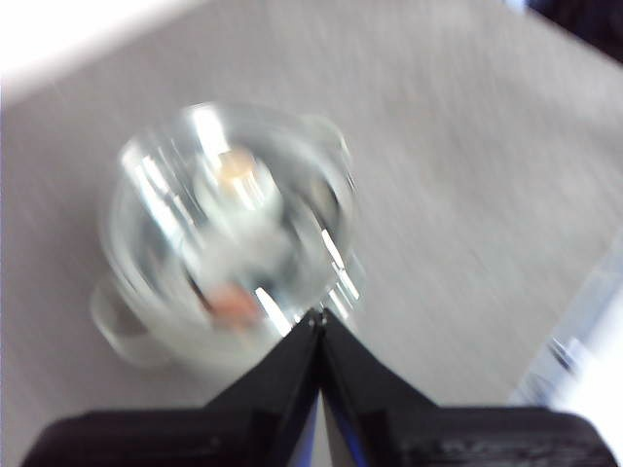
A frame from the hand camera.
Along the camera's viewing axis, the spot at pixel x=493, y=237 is 60.3 cm out.
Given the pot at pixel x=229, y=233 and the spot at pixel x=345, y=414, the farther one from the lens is the pot at pixel x=229, y=233.
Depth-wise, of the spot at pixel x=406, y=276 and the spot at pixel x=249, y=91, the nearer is the spot at pixel x=406, y=276.
